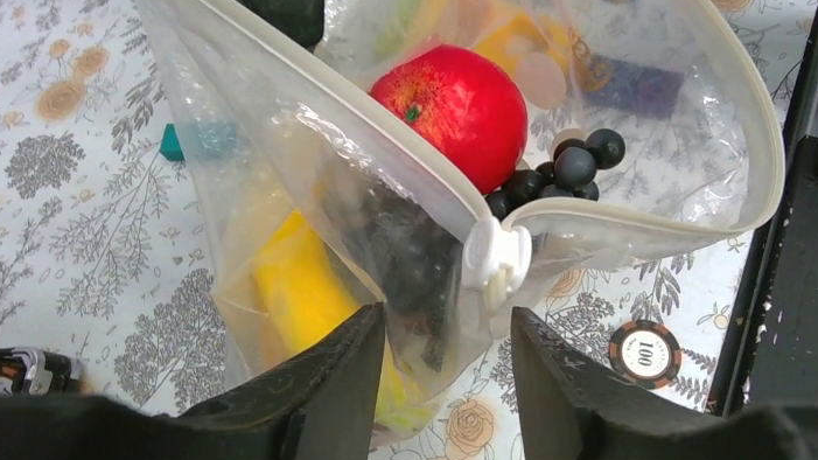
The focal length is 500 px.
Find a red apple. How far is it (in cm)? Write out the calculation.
Pixel: (452, 98)
Edges: (410, 60), (521, 156)
Size in pixels = sqrt((521 - 410)**2 + (156 - 60)**2) = 147 px
Real size ~ 6.8 cm
Distance = focal length * real size / size in pixels = 500 * 6.8 / 147 = 23.1 cm
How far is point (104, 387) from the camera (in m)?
0.31
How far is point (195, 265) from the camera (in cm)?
33.9
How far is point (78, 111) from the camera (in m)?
0.40
